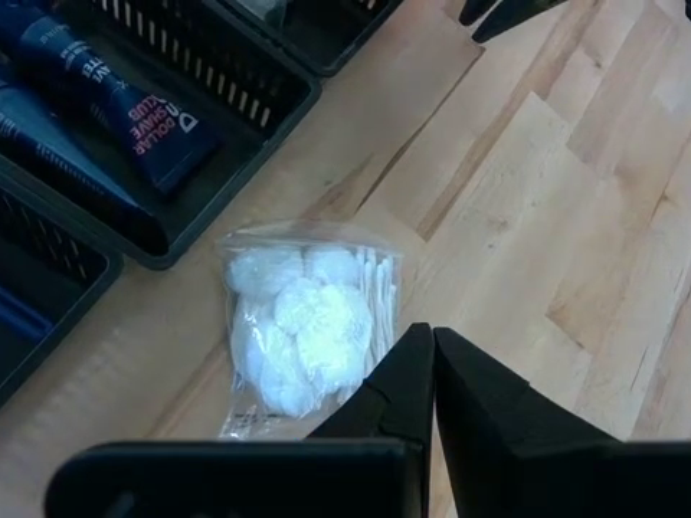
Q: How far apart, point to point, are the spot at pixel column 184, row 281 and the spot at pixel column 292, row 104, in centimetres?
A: 10.0 centimetres
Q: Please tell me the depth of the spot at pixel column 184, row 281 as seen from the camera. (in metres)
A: 0.232 metres
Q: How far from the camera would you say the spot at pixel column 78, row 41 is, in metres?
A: 0.213 metres
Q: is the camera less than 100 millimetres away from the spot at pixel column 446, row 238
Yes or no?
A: no
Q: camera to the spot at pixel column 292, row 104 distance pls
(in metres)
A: 0.230 metres
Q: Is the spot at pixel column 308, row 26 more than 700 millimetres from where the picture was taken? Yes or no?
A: no
